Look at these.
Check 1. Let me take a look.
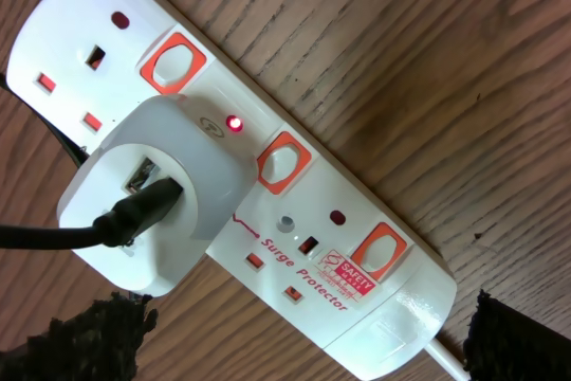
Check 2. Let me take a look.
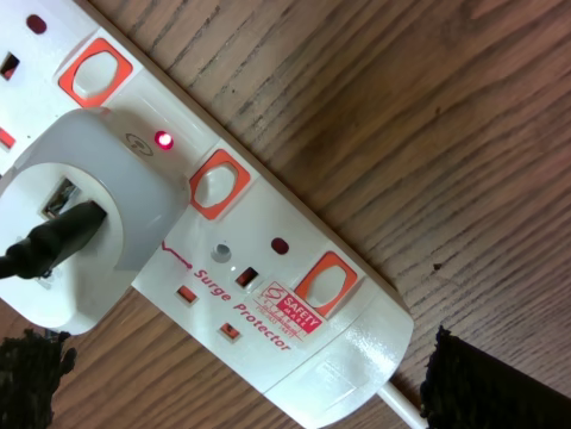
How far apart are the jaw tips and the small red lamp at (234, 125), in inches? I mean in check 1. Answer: about 2.9 inches
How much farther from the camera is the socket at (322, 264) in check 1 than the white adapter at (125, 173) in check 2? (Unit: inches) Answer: 1.6 inches
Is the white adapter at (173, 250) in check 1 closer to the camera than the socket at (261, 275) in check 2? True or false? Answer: true
